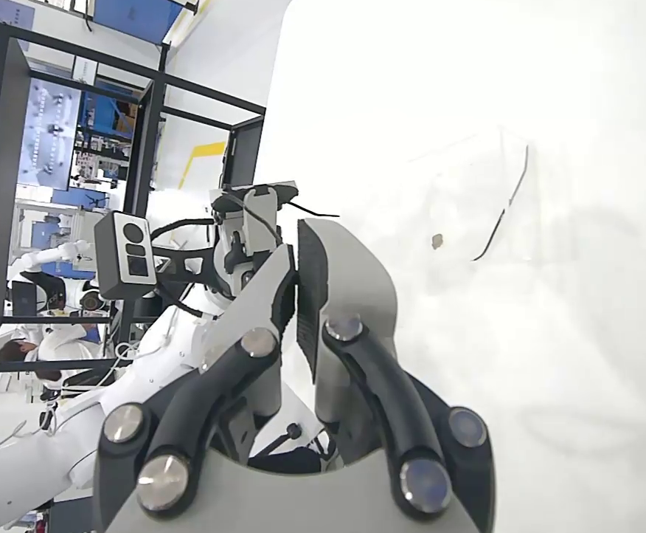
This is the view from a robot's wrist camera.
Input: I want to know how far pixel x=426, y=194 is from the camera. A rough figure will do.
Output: 0.33 m
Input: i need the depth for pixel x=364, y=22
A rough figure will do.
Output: 0.42 m
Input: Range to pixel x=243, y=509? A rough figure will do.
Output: 0.06 m
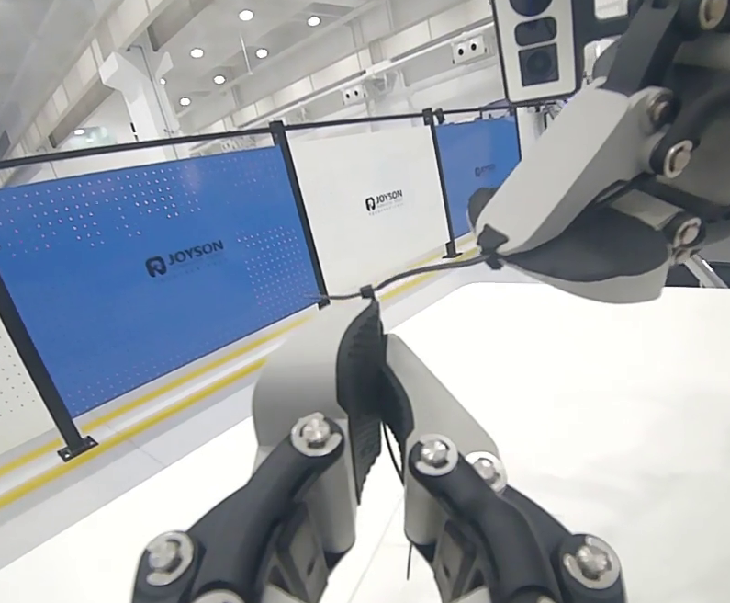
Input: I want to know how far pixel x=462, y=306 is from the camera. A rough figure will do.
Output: 0.67 m
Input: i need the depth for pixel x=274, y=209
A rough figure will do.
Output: 2.43 m
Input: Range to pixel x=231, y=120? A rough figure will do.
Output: 6.47 m
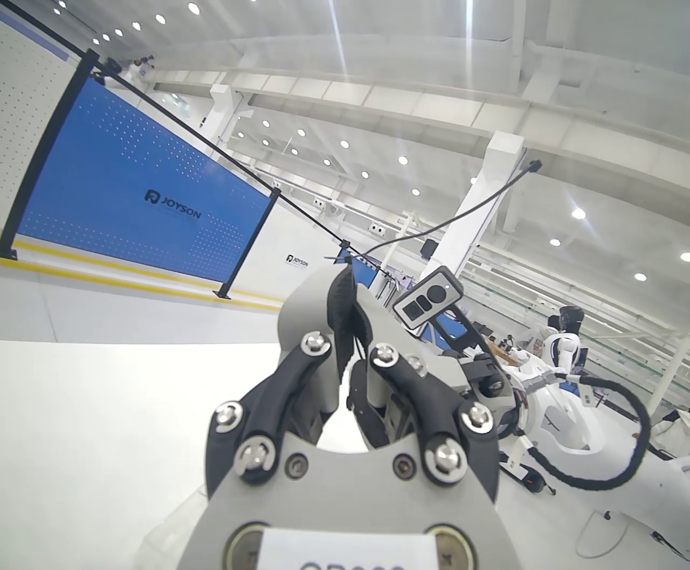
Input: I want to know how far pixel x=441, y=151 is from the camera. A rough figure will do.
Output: 4.90 m
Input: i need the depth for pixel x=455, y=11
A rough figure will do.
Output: 3.30 m
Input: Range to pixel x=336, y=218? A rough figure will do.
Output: 6.14 m
